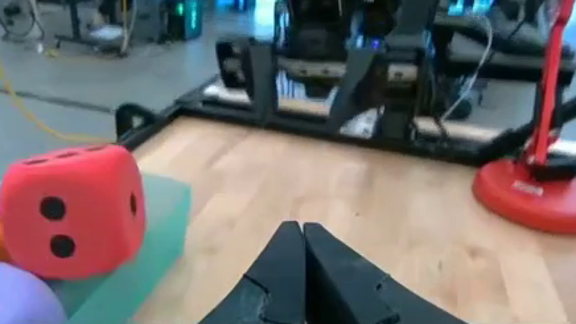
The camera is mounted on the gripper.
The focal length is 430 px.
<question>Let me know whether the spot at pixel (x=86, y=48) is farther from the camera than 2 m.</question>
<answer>yes</answer>
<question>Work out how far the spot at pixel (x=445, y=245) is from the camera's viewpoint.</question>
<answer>0.481 m</answer>
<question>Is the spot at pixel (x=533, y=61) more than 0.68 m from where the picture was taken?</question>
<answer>yes</answer>
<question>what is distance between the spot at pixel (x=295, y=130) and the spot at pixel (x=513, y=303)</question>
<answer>0.405 m</answer>
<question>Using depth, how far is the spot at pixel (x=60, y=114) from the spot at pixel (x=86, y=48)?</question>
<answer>1.832 m</answer>
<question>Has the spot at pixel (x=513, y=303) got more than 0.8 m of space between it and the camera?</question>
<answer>no</answer>
